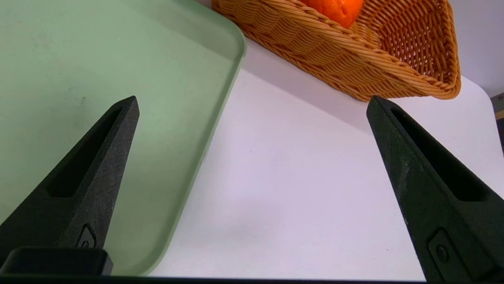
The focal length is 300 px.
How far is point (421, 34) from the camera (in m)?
0.366
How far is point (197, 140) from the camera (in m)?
0.264
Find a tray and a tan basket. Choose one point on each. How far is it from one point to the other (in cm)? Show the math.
Tray: at (61, 34), depth ≈ 26.3 cm
Tan basket: at (389, 57), depth ≈ 27.3 cm
Offset across the image ≈ 29.4 cm
Depth offset = 27.3 − 26.3 = 1.0 cm
Straight-line distance = √(offset across the image² + depth offset²) = √(29.4² + 1.0²) = 29.4 cm
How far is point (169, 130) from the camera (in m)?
0.259
